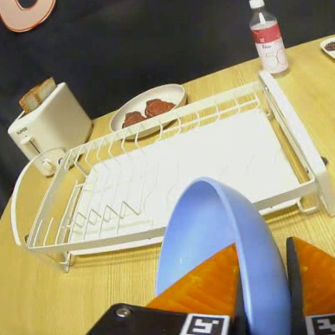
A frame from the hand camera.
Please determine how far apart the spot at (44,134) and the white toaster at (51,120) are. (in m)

About 0.036 m.

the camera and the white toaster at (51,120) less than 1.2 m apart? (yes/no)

Yes.

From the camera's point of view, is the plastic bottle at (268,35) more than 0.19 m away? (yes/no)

Yes.

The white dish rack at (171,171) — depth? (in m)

About 0.440 m.

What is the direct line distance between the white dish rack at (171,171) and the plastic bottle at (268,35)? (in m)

About 0.332 m.

